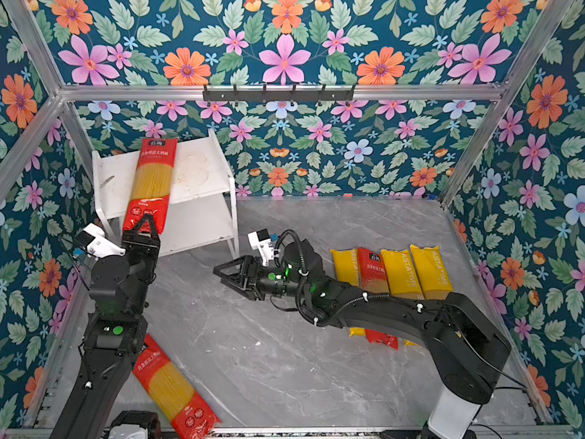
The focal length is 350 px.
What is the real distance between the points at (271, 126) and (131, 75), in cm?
40.6
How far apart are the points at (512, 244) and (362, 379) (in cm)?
55.2
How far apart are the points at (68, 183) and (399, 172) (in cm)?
104.9
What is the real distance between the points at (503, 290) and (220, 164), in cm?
85.9
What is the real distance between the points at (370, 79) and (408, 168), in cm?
35.9
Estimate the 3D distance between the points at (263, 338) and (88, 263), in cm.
62.5
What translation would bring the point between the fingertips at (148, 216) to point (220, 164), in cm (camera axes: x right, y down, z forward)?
13.7, -12.5, 9.6
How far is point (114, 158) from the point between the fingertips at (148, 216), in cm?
23.0
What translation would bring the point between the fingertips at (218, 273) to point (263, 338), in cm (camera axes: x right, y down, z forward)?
10.0, 18.7, 15.0
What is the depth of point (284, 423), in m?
0.80
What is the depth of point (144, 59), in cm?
89.4
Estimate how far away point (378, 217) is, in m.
1.18
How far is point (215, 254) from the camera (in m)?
1.09
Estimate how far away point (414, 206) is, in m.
1.22
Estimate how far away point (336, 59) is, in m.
0.89
